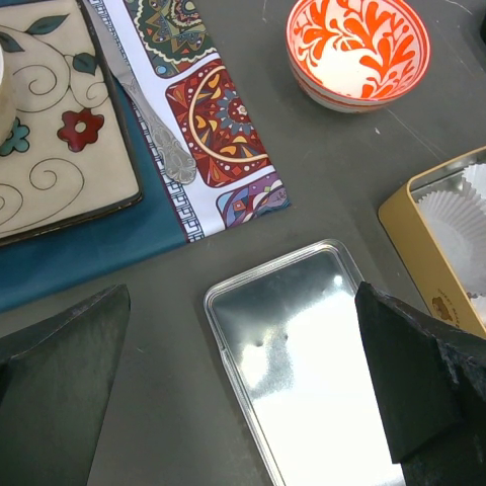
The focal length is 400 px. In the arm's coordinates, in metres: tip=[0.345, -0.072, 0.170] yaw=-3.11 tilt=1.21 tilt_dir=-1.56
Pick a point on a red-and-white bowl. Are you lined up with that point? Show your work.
Red-and-white bowl: at (359, 53)
Where the gripper would land if lowered straight down: (231, 336)
Offset right in the image ~ 0.112 m
Offset up in the image ~ 0.244 m
Image right, in the arm's axes = (cos(yaw), sin(yaw)) = (cos(-3.11), sin(-3.11)) = (-1.000, -0.032)
Image up, in the arm's axes = (-sin(yaw), cos(yaw)) = (0.032, -1.000)
Move = offset right * image right + offset up * image up = 0.112 * (-1.000, -0.032) + 0.244 * (0.032, -1.000) = (-0.104, -0.248) m
Goal = tip + move = (0.345, -0.072) + (-0.104, -0.248) = (0.241, -0.320) m
Distance to move = sqrt((-0.104)**2 + (-0.248)**2) = 0.269 m
Lined up (within 0.02 m)? 0.269 >= 0.02, so no
